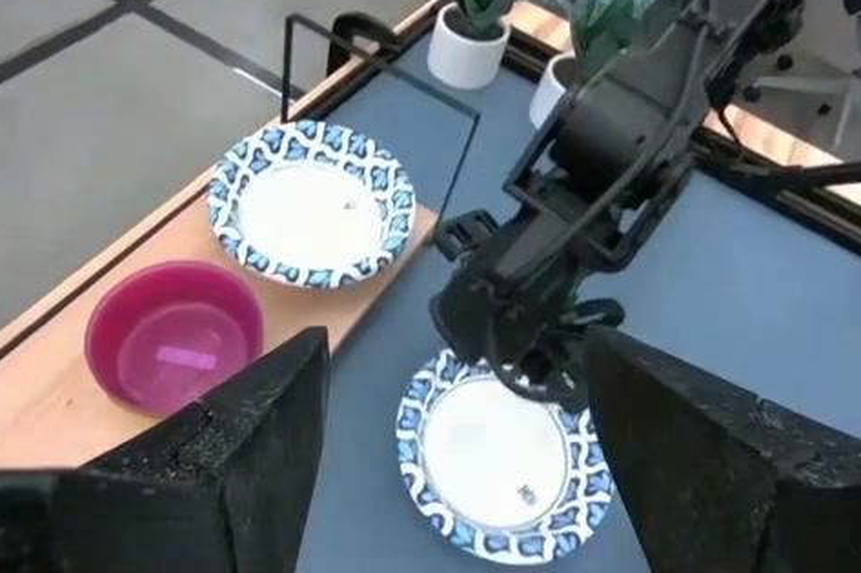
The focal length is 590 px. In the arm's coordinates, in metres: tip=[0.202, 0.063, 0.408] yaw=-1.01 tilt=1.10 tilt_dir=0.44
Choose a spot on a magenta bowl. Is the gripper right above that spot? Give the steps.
Magenta bowl: pixel (173, 326)
Where the gripper would land: below the picture
Gap right in the picture ≈ -0.119 m
Gap up in the picture ≈ 0.199 m
Picture right, in the arm's axes = (cos(yaw), sin(yaw)) = (cos(-1.01), sin(-1.01)) = (0.532, -0.847)
Picture up, in the arm's axes = (-sin(yaw), cos(yaw)) = (0.847, 0.532)
Move = gap right × picture right + gap up × picture up = -0.119 × (0.532, -0.847) + 0.199 × (0.847, 0.532) = (0.105, 0.207) m
Target = tip + move = (0.202, 0.063) + (0.105, 0.207) = (0.307, 0.270) m
Distance to move = √(0.105² + 0.207²) = 0.232 m
Lined up (within 0.02 m)? 0.232 ≥ 0.02, so no
